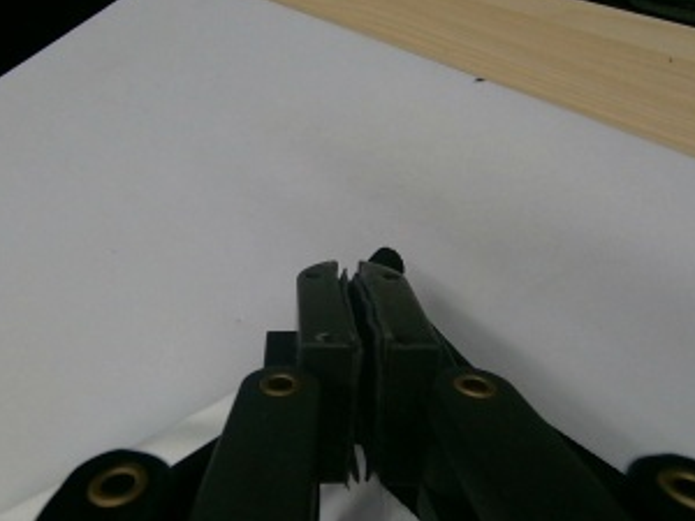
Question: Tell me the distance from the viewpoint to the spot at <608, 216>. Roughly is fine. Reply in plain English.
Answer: The spot at <608, 216> has a depth from the camera of 16 cm.

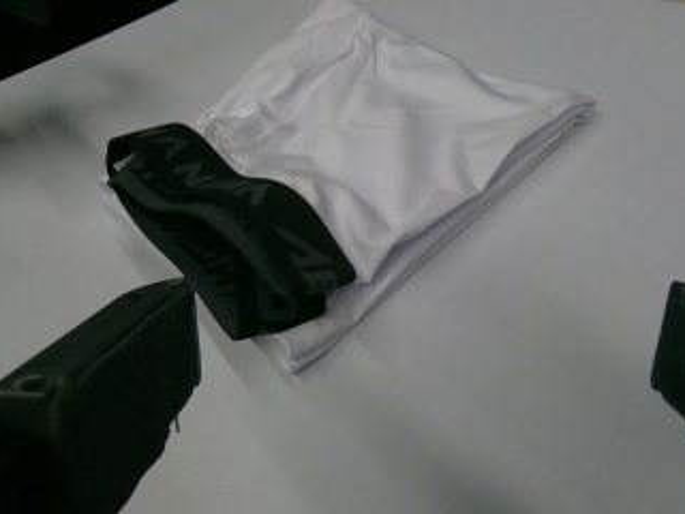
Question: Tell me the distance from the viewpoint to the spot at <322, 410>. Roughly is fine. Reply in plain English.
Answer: The spot at <322, 410> has a depth from the camera of 17 cm.

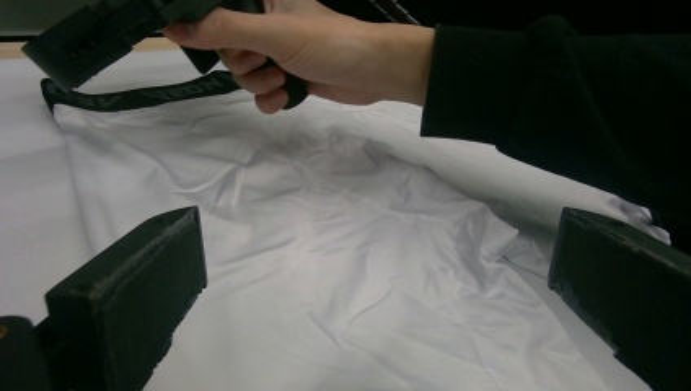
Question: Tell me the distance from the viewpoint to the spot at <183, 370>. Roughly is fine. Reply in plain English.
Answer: The spot at <183, 370> has a depth from the camera of 14 cm.

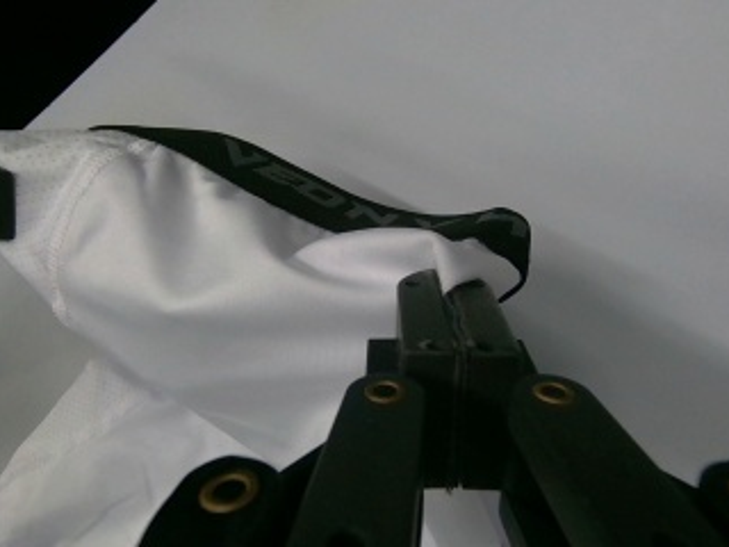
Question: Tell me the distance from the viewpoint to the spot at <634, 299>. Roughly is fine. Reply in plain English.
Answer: The spot at <634, 299> has a depth from the camera of 17 cm.

